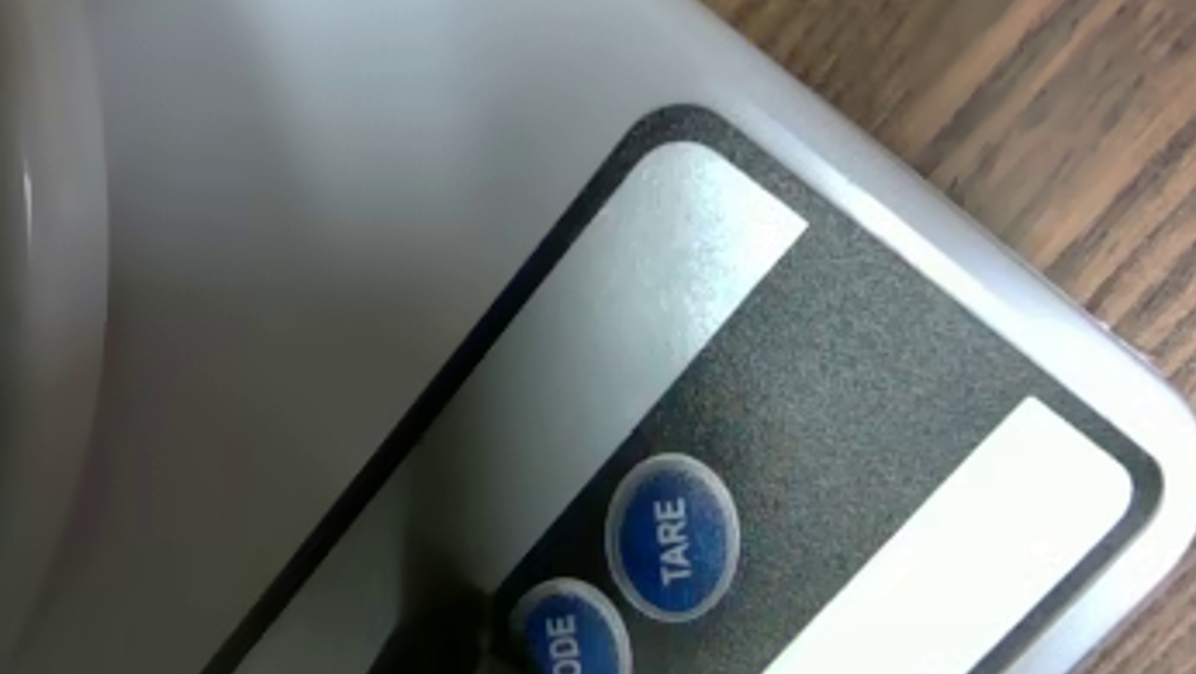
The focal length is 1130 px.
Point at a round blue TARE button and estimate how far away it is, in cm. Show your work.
Position in the image: (672, 516)
Endpoints: (610, 537), (737, 537)
Size in pixels = 737 - 610 = 127 px
Actual size ≈ 1.1 cm
Depth = focal length · actual size / size in pixels = 1130 · 1.1 / 127 = 9.8 cm
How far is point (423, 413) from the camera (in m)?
0.090
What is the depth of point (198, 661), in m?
0.097
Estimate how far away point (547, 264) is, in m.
0.086
